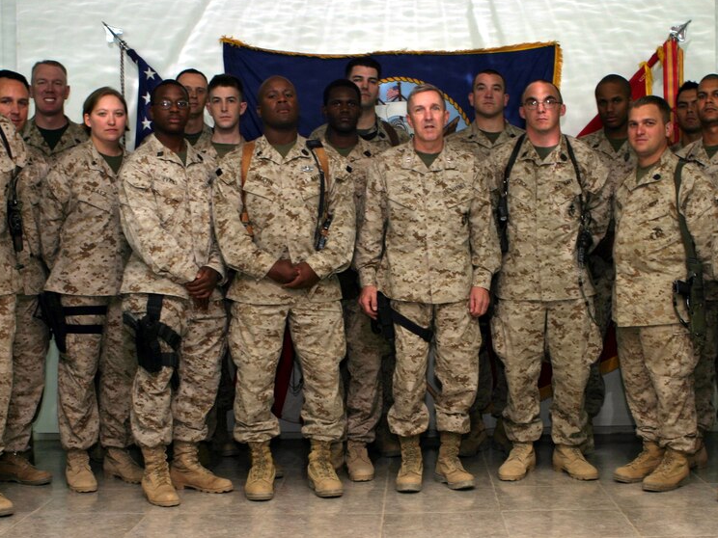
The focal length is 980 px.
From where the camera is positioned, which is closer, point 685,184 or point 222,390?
point 685,184

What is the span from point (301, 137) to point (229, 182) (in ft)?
1.41

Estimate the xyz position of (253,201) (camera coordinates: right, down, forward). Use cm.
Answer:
(-49, -31, 461)

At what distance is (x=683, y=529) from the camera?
3920mm

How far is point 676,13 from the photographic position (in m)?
5.98

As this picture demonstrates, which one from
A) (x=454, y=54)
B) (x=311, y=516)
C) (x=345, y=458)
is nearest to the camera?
(x=311, y=516)

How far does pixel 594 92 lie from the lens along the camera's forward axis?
5.80 m

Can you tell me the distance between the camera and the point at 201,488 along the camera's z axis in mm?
4723

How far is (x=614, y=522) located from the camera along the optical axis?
4060 mm

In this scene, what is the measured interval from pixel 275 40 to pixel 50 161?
1.68 meters

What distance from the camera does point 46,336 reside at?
502cm

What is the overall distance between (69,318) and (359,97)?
1814 millimetres

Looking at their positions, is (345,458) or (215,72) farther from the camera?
(215,72)

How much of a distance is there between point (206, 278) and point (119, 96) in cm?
104

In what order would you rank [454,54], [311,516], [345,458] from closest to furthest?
[311,516] → [345,458] → [454,54]

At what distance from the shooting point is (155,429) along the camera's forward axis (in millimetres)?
4567

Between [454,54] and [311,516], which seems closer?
[311,516]

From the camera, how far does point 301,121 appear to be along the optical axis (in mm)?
6042

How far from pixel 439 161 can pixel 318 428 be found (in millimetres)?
1411

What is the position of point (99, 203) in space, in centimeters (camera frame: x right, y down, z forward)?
(-126, -32, 481)

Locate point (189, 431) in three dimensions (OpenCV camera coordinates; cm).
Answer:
(-81, 78, 473)

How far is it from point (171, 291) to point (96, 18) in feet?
7.94

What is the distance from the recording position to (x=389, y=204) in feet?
15.4
